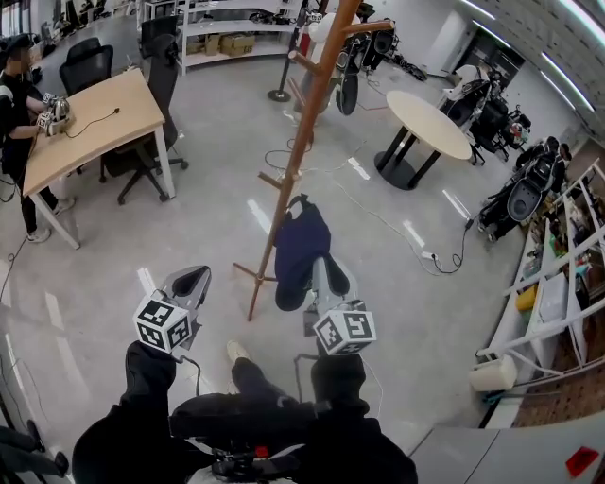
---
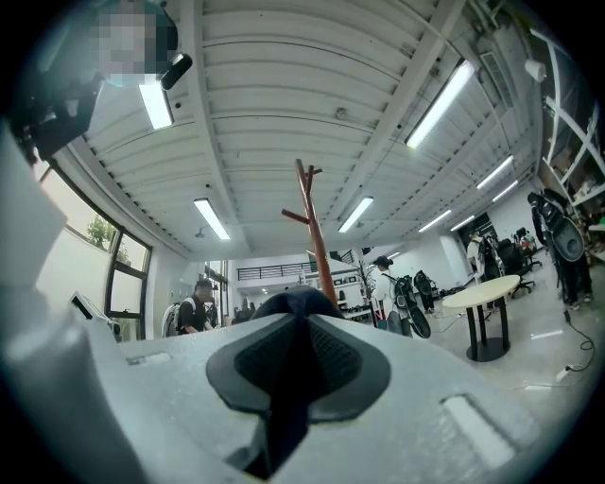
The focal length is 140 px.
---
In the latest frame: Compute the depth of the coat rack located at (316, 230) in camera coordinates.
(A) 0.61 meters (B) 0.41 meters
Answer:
B
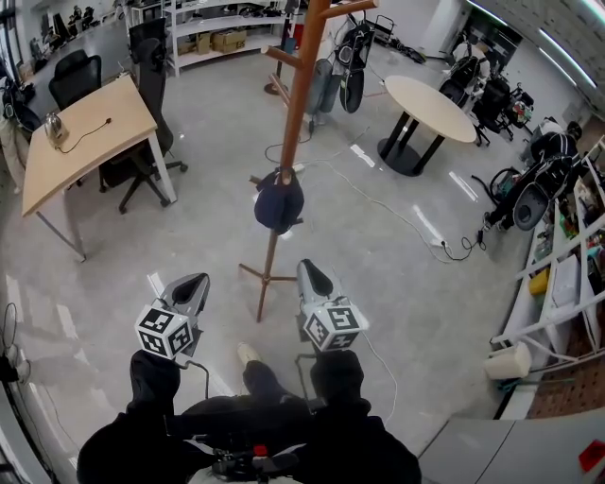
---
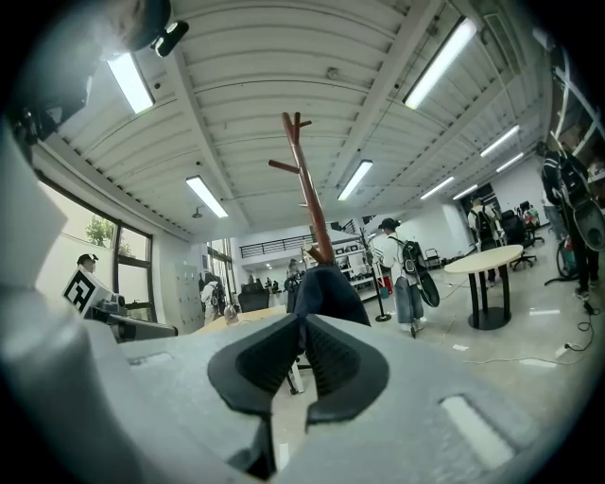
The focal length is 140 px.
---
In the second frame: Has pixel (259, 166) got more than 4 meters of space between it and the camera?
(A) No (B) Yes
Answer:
A
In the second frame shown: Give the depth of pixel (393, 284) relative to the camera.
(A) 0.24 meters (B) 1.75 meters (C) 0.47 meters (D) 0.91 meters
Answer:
B
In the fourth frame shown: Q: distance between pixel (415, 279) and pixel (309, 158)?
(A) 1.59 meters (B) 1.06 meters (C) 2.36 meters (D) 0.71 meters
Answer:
C
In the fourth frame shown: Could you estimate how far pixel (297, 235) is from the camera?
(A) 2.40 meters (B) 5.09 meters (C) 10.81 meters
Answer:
B
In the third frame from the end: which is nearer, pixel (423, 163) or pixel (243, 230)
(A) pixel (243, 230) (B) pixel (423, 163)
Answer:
B
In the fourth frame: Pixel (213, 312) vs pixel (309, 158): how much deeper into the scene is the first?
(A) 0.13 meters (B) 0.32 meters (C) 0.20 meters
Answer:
B
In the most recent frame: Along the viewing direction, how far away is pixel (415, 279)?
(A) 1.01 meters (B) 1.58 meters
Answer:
B
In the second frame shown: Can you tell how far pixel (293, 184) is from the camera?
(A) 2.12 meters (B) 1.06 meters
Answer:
A
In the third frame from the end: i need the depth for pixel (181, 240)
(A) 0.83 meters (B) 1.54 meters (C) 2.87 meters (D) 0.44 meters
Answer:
C
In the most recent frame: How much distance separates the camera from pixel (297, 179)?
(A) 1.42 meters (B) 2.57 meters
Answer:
B
